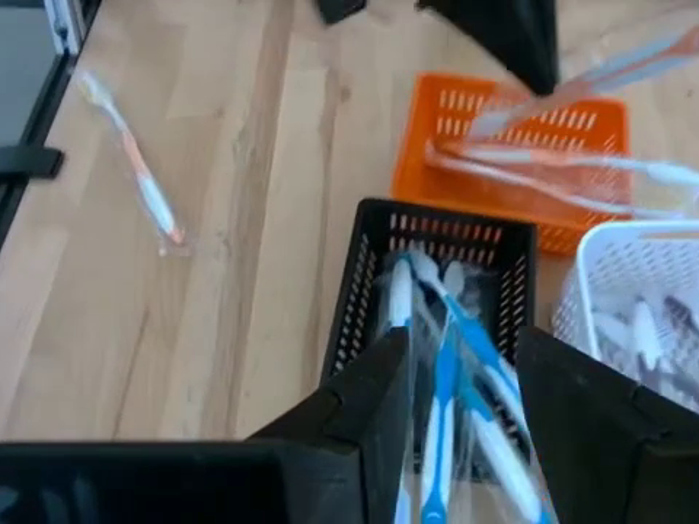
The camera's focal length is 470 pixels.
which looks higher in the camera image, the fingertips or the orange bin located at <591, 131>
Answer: In the camera image, the orange bin located at <591, 131> appears higher than the fingertips.
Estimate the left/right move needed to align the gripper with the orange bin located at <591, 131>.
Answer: Roughly 11.7 centimetres to the right for the orange bin located at <591, 131>.
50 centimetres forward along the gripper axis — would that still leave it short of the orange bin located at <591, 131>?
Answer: No
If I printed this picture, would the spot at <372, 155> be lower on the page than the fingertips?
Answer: No.
